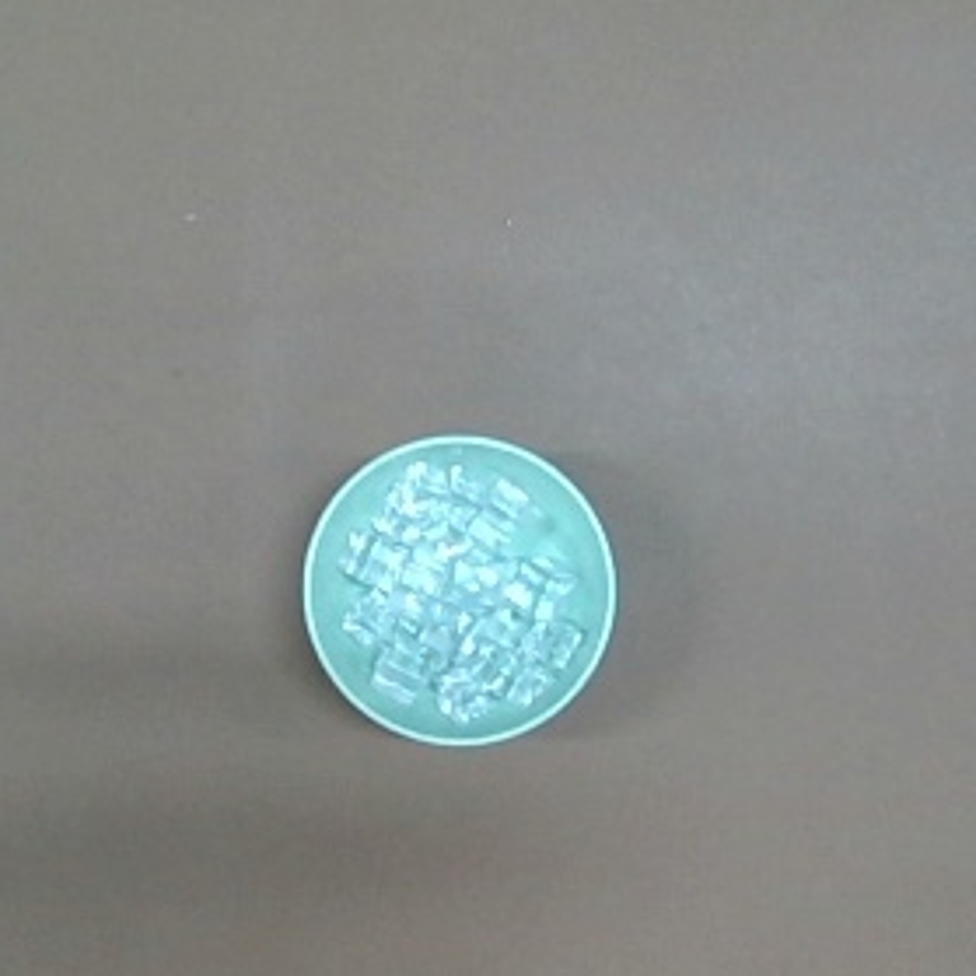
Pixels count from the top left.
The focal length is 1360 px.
Query: In camera terms, the target is the bowl near (330, 578): what left/right, up/down and forward/back move should the ice near (460, 592) make to get there? [centimetres]
Result: Left by 5.6 cm, up by 0.6 cm, back by 1.6 cm.
Query: Is the ice narrow enough to fit between the fingers when they open to 20 cm? Reply YES or NO.
Result: YES.
Query: Would the bowl near (330, 578) be narrow enough to fit between fingers spread 30 cm apart? Reply YES or NO.
Result: YES.
